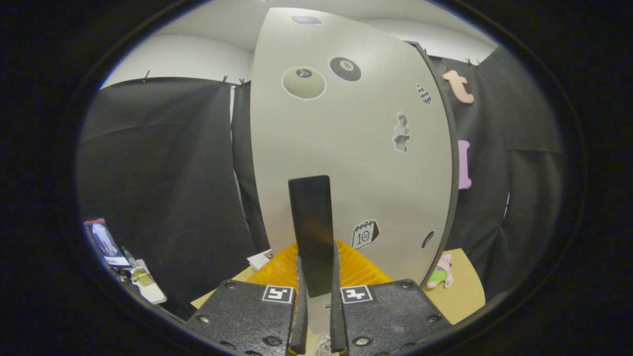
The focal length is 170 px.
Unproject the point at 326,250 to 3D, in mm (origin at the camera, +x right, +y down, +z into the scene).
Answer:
(8, 63, 116)

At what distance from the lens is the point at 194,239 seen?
2.539 ft

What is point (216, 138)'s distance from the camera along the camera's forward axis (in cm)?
91.9

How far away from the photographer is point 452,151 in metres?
0.25

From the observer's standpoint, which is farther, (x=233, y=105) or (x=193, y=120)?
(x=233, y=105)

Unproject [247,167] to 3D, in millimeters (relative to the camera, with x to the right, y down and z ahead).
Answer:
(-441, -83, 1009)

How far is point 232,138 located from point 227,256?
3.039 feet

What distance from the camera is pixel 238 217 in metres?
0.99

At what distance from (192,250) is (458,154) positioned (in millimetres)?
1326

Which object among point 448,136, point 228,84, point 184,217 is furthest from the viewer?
point 228,84

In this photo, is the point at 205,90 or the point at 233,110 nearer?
the point at 205,90

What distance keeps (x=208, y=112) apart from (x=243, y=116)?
261 millimetres

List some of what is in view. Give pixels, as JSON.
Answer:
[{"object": "pale door", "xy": [363, 170]}, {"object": "small calendar sticker", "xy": [365, 233]}, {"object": "table", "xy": [462, 293]}]

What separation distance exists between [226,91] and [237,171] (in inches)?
27.93

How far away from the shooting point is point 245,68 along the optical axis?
107.0 centimetres

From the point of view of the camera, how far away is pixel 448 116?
236mm

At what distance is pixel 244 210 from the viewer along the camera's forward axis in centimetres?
104.0

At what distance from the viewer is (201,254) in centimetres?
78.8
